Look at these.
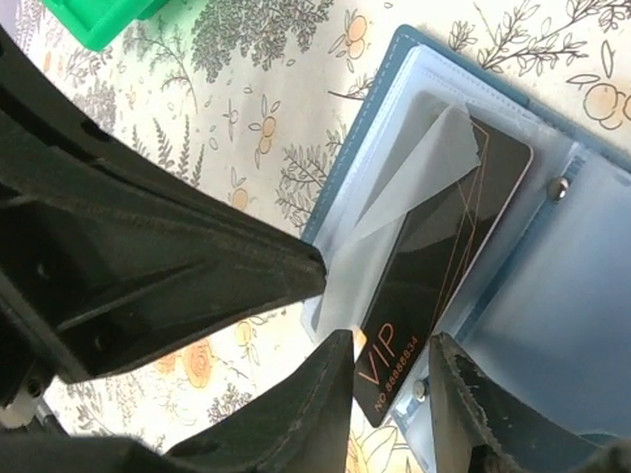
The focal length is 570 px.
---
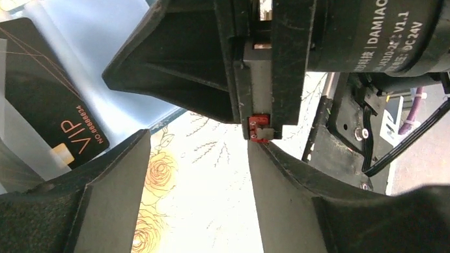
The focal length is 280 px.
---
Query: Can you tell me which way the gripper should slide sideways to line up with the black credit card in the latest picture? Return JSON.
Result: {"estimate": "left"}
